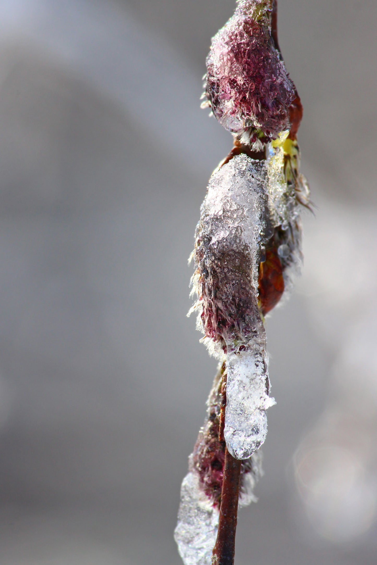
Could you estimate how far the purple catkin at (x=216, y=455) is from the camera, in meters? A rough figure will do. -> 0.07 meters
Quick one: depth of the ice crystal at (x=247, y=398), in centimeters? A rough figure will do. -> 6 centimeters
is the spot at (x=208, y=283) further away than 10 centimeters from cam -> no
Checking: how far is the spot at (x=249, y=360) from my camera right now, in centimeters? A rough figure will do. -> 6 centimeters
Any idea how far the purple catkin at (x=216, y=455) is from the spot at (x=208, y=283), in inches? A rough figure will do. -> 1 inch
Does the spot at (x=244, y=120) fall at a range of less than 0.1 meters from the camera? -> yes
